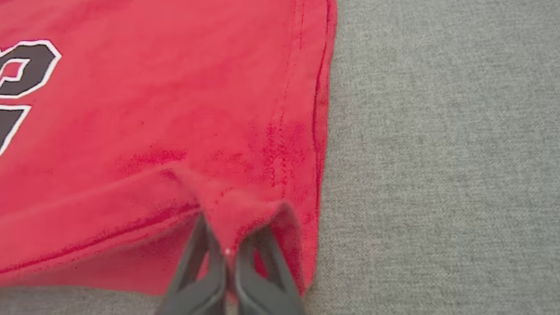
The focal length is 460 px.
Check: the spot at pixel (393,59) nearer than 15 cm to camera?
no
